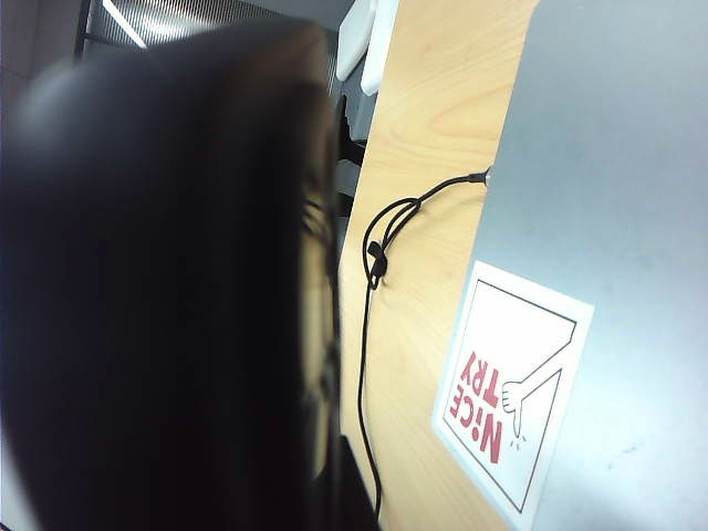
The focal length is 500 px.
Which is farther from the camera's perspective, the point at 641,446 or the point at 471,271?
the point at 471,271

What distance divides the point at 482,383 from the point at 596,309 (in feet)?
0.251

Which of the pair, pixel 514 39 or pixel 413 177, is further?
pixel 413 177

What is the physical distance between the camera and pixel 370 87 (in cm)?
229.1

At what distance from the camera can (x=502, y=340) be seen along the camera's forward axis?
22.4 centimetres

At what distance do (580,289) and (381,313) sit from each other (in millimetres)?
284

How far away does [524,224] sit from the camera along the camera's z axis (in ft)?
0.733

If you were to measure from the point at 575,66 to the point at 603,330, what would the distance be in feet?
0.361

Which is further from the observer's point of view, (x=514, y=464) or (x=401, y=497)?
(x=401, y=497)

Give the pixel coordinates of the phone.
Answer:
(166,288)

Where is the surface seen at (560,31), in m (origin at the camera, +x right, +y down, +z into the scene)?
(0.088, -0.102, 0.222)

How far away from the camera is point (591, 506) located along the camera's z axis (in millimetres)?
161

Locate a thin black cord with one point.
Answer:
(364, 333)

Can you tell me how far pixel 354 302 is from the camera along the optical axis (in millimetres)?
552

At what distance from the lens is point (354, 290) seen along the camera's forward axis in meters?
0.561

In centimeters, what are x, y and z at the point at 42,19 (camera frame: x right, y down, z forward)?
(-193.5, -149.0, 305.5)

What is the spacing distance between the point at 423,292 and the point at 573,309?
0.626ft

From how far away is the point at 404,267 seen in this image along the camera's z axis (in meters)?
0.422

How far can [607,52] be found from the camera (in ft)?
0.622
